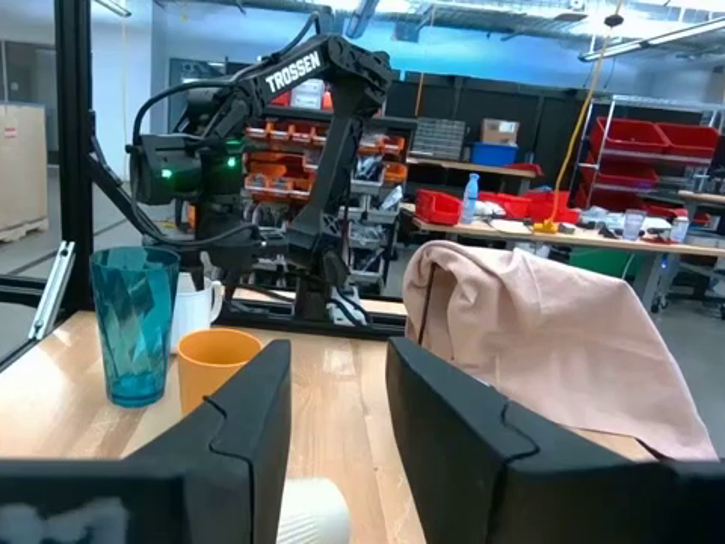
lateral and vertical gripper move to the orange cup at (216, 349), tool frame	left by 83 mm; down by 180 mm
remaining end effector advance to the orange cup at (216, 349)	322 mm
